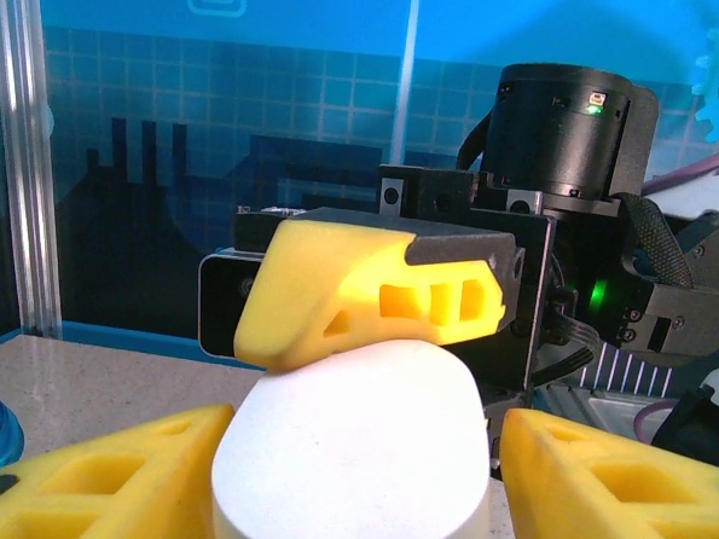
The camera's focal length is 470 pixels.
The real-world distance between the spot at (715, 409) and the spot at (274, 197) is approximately 513 mm.
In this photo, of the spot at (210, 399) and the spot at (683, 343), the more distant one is the spot at (210, 399).
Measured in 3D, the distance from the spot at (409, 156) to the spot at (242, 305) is 456 mm.
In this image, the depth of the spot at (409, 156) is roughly 599 mm.
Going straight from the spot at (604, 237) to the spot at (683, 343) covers 58 mm.
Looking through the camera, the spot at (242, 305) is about 185 mm away.
